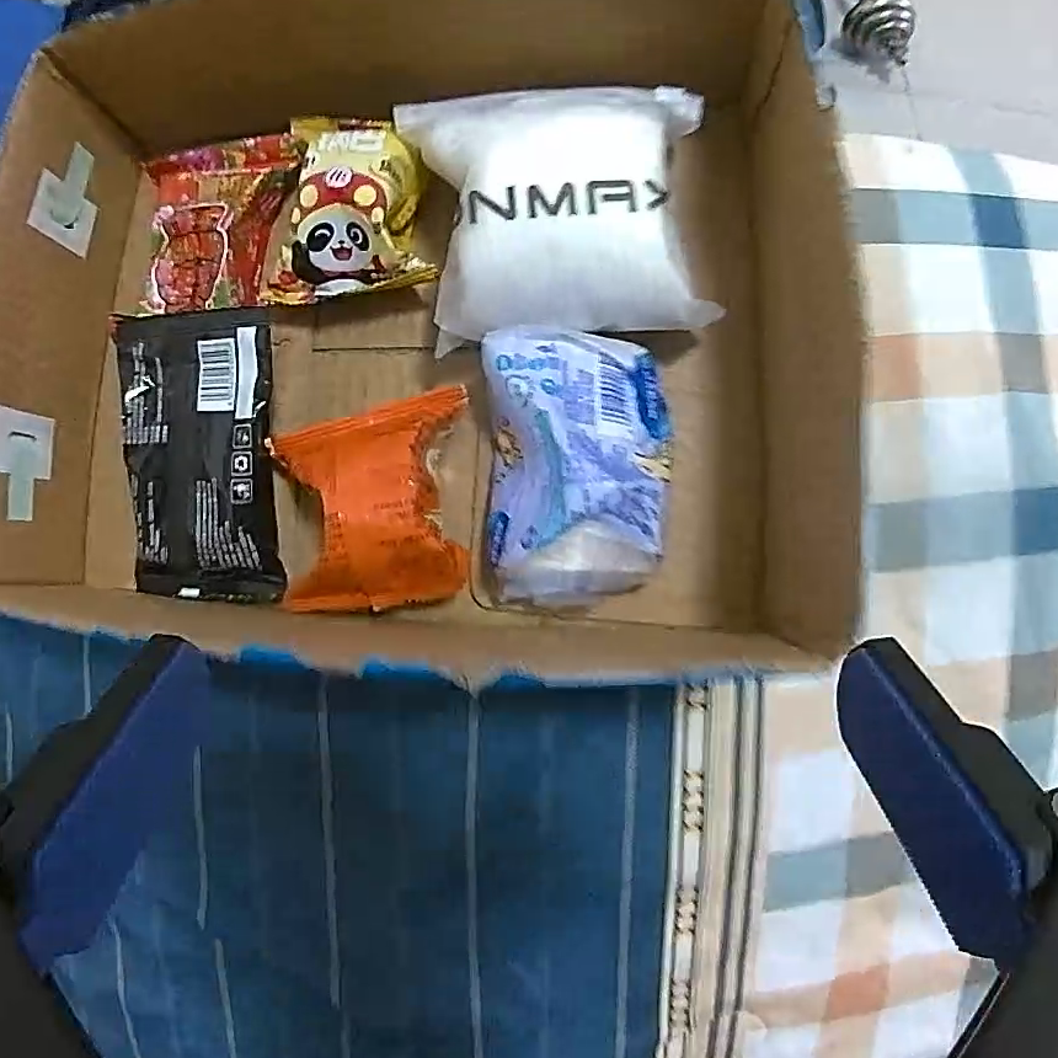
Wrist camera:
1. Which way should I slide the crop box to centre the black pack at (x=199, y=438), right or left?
Left
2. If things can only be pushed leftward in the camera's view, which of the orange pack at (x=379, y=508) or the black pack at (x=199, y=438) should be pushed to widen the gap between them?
The black pack
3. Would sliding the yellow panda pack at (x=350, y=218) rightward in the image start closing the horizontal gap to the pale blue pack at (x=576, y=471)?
Yes
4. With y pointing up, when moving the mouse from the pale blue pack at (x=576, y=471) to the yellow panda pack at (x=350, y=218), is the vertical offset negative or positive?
Positive
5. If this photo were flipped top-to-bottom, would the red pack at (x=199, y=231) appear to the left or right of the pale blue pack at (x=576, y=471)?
Left
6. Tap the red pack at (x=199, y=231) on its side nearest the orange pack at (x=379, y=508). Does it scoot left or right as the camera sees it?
Left
